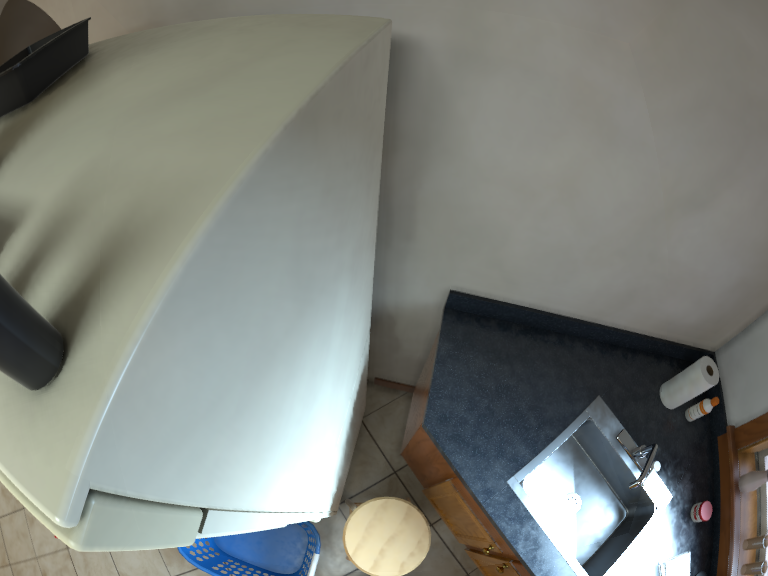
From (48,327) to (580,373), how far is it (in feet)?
4.289

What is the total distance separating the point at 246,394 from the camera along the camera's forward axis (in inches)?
9.90

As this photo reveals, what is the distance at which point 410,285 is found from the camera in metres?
1.186

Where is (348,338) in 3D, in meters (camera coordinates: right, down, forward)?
(-0.071, 0.101, 0.717)

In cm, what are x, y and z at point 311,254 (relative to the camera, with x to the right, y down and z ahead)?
(-7.1, -3.3, 34.7)

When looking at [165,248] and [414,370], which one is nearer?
[165,248]

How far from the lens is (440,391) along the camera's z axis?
1.040 m

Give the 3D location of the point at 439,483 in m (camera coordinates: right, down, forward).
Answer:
(0.208, 0.732, 1.210)

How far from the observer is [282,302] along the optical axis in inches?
11.61

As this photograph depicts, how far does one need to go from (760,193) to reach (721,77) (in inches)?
14.20

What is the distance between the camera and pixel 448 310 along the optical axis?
3.964 feet

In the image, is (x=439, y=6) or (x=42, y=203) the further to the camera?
(x=439, y=6)

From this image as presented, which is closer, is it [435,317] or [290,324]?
[290,324]

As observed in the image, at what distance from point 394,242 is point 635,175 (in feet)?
2.210

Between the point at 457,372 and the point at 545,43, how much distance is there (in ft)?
2.983

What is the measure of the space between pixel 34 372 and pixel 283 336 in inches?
8.91

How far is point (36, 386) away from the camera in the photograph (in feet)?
0.323

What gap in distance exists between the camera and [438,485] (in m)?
1.216

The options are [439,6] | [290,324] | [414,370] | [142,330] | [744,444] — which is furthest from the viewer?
[414,370]

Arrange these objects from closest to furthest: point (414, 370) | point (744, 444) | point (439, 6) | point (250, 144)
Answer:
point (250, 144) → point (439, 6) → point (744, 444) → point (414, 370)

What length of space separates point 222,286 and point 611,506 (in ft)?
4.609

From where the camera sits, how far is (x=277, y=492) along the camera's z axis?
38.5 centimetres

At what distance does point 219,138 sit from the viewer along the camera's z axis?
0.205 m
